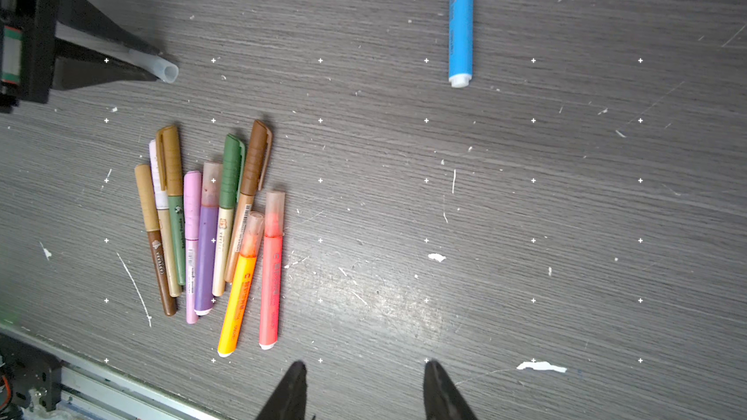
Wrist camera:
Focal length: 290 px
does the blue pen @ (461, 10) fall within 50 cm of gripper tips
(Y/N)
Y
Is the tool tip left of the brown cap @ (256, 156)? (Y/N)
N
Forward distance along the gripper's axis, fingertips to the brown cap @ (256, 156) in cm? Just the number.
17.3
